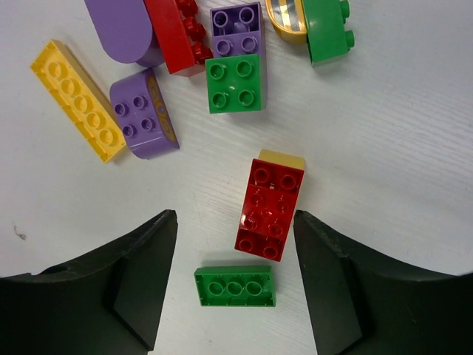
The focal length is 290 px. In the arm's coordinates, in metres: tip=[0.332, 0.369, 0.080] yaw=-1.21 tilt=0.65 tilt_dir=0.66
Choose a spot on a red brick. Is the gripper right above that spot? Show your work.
Red brick: at (269, 211)
Where the gripper would land: (247, 196)
Offset right in the image ≈ 0.014 m
Offset up in the image ≈ -0.009 m
Image right, in the arm's axes = (cos(yaw), sin(yaw)) = (cos(-1.21), sin(-1.21)) = (0.353, -0.936)
Image up, in the arm's axes = (-sin(yaw), cos(yaw)) = (0.936, 0.353)
Move = offset right × image right + offset up × image up = 0.014 × (0.353, -0.936) + (-0.009) × (0.936, 0.353) = (-0.003, -0.016) m
Goal = tip + move = (0.332, 0.369) + (-0.003, -0.016) = (0.329, 0.353) m
Distance to move = √((-0.003)² + (-0.016)²) = 0.016 m
Lined up (within 0.02 m)? 0.016 < 0.02, so yes
